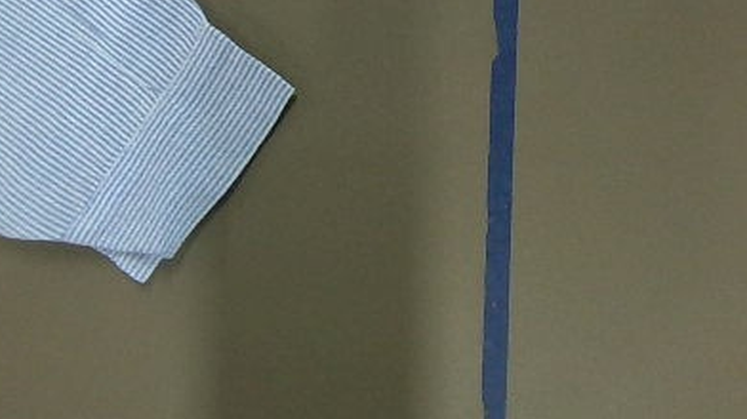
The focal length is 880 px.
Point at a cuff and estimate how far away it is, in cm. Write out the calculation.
Position in the image: (214, 115)
Edge pixels: (115, 261), (251, 57)
Span in pixels = √((251 - 115)² + (261 - 57)²) = 245 px
True span ≈ 10.1 cm
Distance = focal length × true span / span in pixels = 880 × 10.1 / 245 = 36.3 cm
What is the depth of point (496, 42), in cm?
34.9
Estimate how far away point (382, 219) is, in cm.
35.3
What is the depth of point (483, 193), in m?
0.349
